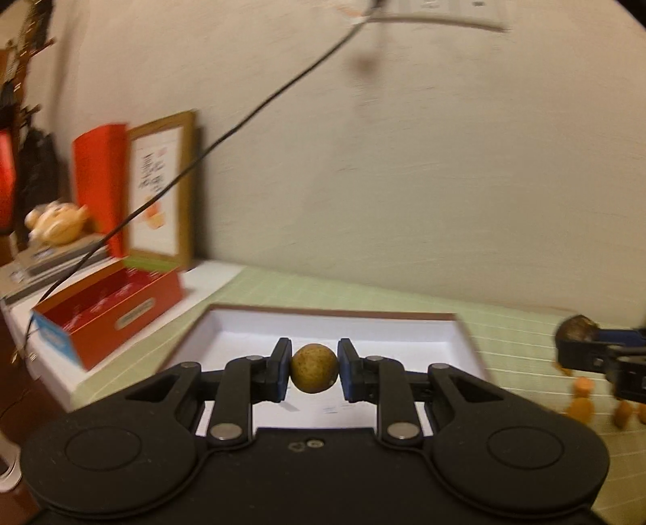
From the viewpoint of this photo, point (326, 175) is 53 centimetres away.
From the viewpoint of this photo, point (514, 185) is 41 centimetres away.
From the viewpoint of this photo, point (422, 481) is 5 centimetres away.
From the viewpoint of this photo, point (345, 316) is 38 centimetres away.
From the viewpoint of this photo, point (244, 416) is 7 centimetres away.
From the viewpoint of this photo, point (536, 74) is 31 centimetres away.
